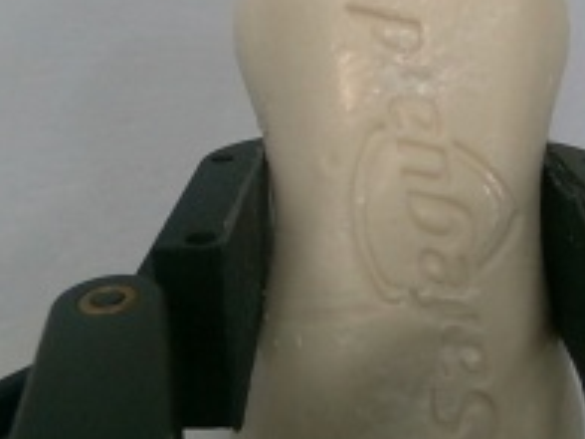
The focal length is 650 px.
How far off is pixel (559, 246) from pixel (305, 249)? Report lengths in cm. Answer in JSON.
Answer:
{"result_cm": 3.6}
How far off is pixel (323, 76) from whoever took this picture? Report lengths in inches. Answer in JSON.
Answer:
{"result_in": 3.4}
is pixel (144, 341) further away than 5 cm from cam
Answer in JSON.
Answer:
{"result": true}
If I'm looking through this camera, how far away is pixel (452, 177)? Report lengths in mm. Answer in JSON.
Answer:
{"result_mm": 86}
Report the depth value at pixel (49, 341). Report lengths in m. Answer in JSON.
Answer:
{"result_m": 0.069}
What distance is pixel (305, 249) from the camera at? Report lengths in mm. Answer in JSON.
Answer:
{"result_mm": 90}
